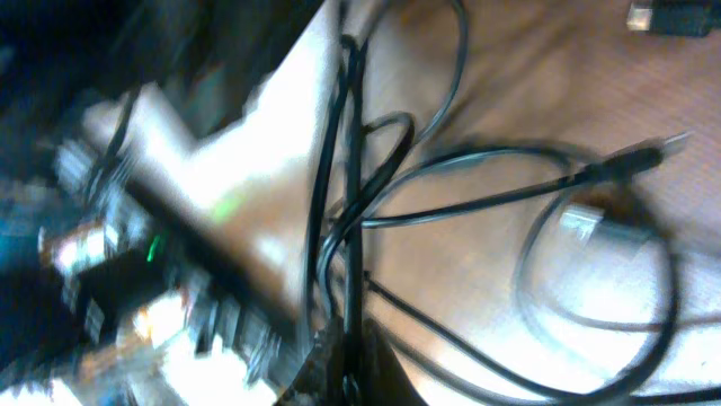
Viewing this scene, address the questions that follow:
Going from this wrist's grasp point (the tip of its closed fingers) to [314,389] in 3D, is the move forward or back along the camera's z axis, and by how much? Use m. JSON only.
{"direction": "back", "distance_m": 0.036}

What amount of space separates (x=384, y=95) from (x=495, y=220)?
0.081m

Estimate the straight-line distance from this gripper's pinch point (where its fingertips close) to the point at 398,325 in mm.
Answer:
155

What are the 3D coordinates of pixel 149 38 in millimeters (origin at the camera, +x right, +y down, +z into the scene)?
(-59, -46, 103)

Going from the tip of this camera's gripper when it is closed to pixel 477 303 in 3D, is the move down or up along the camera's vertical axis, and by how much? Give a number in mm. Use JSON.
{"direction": "down", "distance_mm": 21}

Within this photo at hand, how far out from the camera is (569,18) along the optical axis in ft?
0.427

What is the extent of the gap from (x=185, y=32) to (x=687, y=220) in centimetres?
18.1

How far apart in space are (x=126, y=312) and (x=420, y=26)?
11.69 inches

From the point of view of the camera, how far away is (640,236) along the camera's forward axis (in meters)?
0.144

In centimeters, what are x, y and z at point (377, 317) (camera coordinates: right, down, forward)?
(1.4, 7.8, 24.8)

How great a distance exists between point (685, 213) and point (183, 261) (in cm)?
33.0

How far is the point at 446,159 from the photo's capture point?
17.7cm

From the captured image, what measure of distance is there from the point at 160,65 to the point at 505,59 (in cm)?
12.6

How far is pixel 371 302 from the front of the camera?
245 millimetres

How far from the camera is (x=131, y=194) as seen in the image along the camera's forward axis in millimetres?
351

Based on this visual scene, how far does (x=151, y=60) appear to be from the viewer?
0.352 ft

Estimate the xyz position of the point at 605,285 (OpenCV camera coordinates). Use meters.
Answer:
(0.109, 0.037, 0.158)

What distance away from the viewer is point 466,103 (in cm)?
16.1

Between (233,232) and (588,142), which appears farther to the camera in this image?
(233,232)

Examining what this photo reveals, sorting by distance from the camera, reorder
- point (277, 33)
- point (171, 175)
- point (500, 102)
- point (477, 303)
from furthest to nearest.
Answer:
point (171, 175)
point (477, 303)
point (500, 102)
point (277, 33)

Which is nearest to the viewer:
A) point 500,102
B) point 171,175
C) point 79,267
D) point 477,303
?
point 500,102

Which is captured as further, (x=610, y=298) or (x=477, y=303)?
(x=477, y=303)

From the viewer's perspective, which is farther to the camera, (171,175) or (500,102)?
(171,175)

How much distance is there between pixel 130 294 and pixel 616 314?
0.324 metres

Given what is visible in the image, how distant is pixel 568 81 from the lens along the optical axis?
13.8 cm

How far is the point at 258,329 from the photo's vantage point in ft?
0.991

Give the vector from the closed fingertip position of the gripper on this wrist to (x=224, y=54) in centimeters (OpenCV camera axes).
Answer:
(-4.1, -8.1, 1.9)
